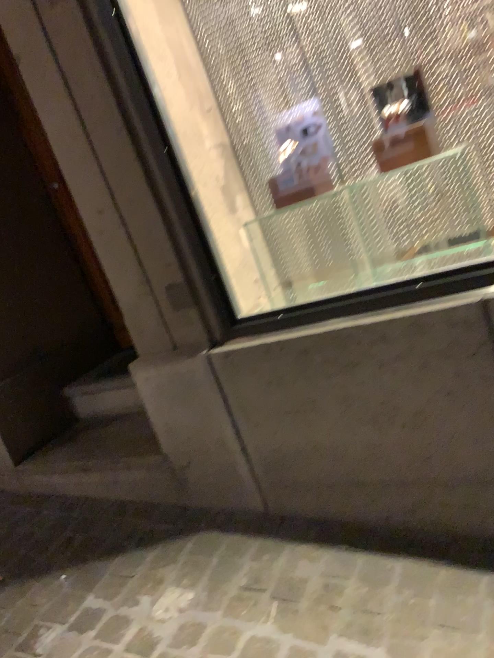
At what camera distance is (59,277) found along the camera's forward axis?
275cm

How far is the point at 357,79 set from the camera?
5.80 feet

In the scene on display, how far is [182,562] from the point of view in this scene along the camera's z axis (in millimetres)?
1629

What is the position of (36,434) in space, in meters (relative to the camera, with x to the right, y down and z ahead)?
(-0.94, 0.50, 2.46)

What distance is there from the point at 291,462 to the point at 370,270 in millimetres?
638

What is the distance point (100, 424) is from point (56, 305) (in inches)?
26.4

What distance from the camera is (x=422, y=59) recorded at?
1670 mm

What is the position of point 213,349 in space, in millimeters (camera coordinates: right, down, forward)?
(-97, 84, 1658)

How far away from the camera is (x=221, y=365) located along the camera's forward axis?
1.68 meters

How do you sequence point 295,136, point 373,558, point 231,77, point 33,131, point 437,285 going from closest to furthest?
point 437,285 < point 373,558 < point 295,136 < point 231,77 < point 33,131

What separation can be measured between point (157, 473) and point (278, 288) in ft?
2.72

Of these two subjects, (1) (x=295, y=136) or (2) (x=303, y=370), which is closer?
(2) (x=303, y=370)

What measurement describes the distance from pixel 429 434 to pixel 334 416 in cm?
26

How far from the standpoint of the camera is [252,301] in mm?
1786

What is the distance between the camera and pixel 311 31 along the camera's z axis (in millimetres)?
1809

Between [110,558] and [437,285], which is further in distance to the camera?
[110,558]

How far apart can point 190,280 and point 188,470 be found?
27.3 inches

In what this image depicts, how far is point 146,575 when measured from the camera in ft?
5.31

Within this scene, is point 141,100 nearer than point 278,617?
No

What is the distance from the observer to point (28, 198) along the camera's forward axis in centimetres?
267

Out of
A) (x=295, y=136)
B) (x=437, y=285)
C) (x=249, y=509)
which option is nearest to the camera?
(x=437, y=285)

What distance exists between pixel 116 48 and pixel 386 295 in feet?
3.23

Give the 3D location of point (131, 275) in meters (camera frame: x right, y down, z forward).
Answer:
(-0.36, -0.15, 1.72)
